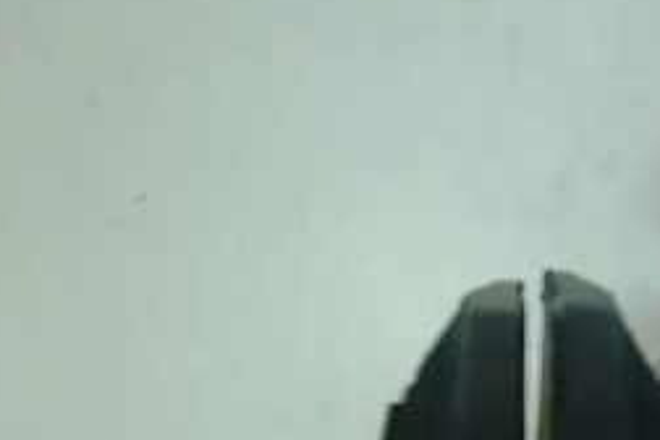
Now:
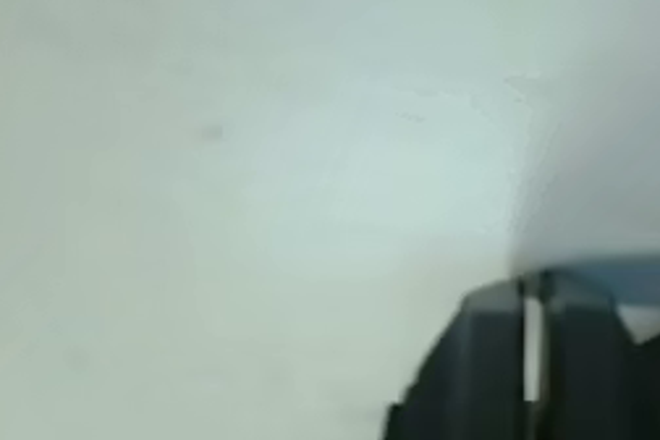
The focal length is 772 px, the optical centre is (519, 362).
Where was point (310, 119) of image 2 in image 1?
[654, 310]
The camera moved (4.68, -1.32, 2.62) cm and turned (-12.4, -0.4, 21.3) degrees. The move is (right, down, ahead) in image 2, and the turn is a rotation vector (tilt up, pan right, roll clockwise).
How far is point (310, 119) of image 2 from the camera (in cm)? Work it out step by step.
Same point in image 1: (654, 310)
Lens distortion: small
Without the rotation = (654, 310) rotated by (12.4, 0.4, -21.3) degrees = (605, 91)
Shift in x = 605 - 310 = 295 px
Pixels from centre = 605 - 519 = 86 px
Depth = (focal length · move right - pixels from centre · move ahead) / shift = (772 · 4.68 - 86 · 2.62) / 295 = (3612.96 - 225.32) / 295 = 3387.64 / 295 = 11.5 cm
